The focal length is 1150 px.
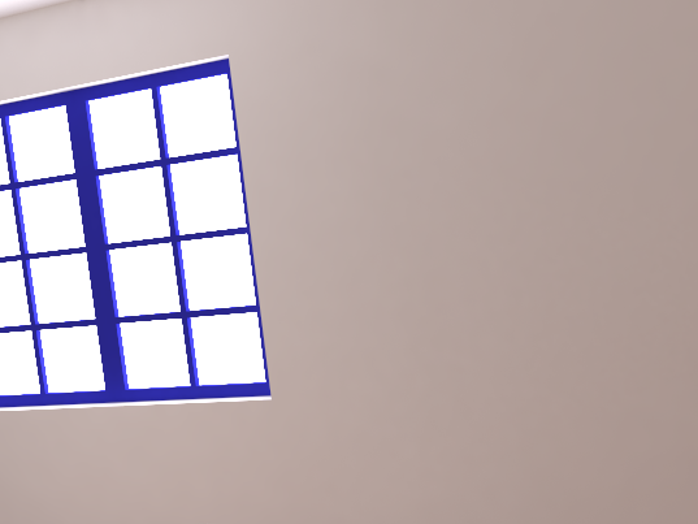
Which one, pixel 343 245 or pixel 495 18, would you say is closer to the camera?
pixel 495 18

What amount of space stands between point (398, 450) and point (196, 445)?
0.95 m

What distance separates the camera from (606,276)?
4209mm

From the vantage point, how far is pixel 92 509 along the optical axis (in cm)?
524

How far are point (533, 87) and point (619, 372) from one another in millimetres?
1074

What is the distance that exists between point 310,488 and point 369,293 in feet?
2.87

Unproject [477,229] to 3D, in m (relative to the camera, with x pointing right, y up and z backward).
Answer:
(0.48, 0.12, -4.39)

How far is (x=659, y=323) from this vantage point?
4149mm

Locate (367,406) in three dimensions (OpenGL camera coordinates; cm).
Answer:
(7, -58, -463)

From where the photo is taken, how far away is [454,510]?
4518mm

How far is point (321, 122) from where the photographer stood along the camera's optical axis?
4.61 metres

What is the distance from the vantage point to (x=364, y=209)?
4565 millimetres

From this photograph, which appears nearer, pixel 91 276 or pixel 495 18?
pixel 495 18

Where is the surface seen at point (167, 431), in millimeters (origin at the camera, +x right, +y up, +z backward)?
(-806, -747, -5033)

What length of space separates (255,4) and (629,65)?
4.92 feet

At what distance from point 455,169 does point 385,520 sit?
4.72 feet

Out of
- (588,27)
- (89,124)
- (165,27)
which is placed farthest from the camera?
(89,124)

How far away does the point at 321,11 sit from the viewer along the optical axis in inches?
180

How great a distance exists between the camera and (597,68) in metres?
4.16

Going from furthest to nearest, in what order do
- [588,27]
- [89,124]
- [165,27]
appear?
1. [89,124]
2. [165,27]
3. [588,27]

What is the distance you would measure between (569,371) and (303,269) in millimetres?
1140

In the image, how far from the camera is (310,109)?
4623mm

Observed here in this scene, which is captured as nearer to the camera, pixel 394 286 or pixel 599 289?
pixel 599 289
